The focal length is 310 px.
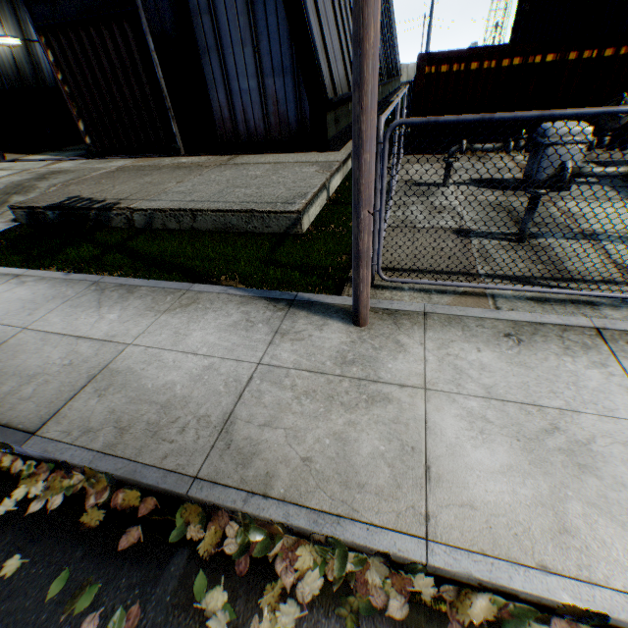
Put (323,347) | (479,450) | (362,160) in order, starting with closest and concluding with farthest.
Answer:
(479,450) → (362,160) → (323,347)

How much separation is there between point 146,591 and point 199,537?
1.41 ft

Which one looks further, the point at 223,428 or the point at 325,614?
the point at 223,428

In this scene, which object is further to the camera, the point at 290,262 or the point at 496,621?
the point at 290,262

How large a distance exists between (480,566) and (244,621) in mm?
1574

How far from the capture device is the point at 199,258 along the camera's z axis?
6.12m

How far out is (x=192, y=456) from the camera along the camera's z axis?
2.79 meters

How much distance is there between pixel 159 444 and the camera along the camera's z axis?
2.92 meters

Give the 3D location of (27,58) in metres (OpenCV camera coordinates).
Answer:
(-22.19, -19.83, 24.36)

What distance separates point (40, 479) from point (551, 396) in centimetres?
487

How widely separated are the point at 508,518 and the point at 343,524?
3.84ft

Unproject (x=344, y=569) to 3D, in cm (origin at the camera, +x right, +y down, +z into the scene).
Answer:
(22, 180, 221)

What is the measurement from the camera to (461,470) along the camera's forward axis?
8.27ft

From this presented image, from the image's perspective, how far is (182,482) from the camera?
2615 mm

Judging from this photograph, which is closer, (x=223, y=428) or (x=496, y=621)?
(x=496, y=621)

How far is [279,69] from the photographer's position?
10.3 m

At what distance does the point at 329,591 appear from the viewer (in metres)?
2.14

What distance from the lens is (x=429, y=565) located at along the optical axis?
210 centimetres

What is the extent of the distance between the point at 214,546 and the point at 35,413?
2.47 meters

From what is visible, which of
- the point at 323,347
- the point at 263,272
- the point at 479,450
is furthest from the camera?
the point at 263,272

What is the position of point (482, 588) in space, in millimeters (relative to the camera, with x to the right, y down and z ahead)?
(1121, 1827, 2092)

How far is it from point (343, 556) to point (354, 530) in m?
0.21

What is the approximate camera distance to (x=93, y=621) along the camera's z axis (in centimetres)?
209
